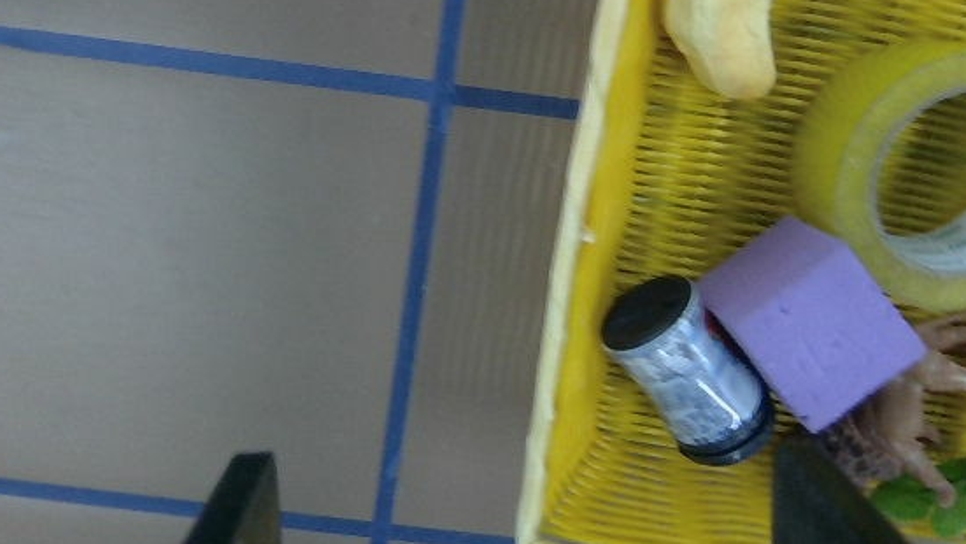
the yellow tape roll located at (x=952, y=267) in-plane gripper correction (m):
0.195 to the right and 0.001 up
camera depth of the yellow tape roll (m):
0.341
